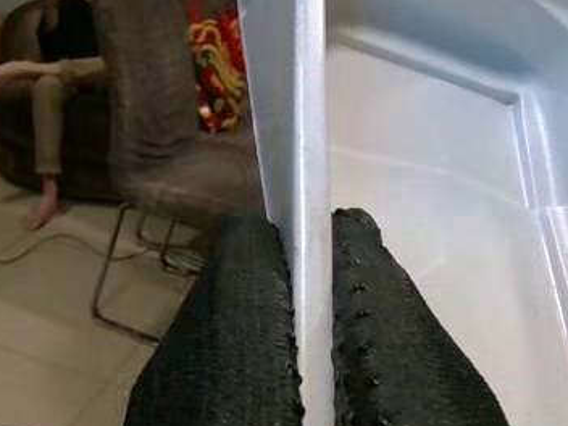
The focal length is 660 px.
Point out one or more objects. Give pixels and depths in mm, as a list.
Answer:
- white plastic tray (489,175): 175 mm

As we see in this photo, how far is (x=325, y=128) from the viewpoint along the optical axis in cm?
8.7

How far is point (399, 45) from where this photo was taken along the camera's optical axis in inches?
6.82

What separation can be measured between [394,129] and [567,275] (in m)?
0.058

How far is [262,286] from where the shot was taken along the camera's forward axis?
0.069 meters

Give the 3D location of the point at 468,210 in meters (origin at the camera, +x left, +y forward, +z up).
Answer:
(-0.046, 0.165, 0.001)

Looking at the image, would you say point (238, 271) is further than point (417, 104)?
No

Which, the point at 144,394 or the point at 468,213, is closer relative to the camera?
the point at 144,394

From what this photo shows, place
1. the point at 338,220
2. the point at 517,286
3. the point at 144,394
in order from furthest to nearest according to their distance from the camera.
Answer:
1. the point at 517,286
2. the point at 338,220
3. the point at 144,394

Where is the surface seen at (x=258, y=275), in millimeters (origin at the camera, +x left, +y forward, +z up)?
(3, 70, -7)

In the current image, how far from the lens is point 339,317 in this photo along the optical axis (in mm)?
71

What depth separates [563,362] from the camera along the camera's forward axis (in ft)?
0.520

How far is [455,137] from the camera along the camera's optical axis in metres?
0.174

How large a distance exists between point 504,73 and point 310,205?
0.130m

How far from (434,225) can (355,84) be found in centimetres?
3.9

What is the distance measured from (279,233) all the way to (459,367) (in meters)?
0.026

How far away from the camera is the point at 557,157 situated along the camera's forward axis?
18.6 cm

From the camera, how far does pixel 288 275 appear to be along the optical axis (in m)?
0.074
